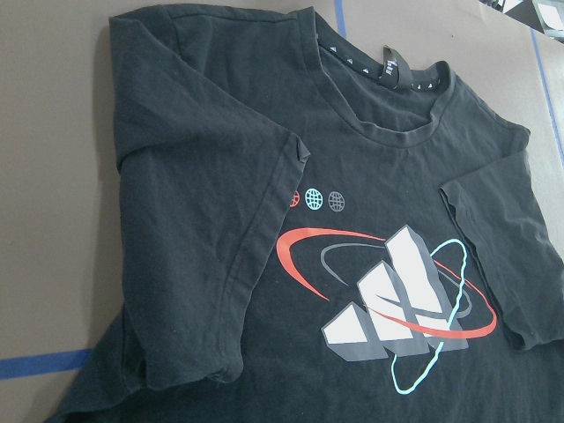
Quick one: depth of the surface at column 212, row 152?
29.0 cm
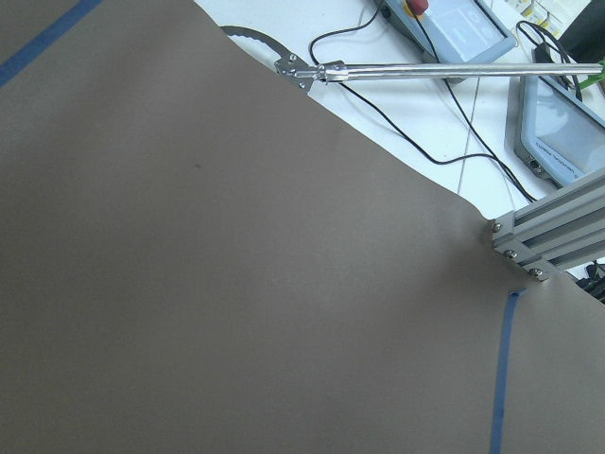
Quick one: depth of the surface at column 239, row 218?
29.0 cm
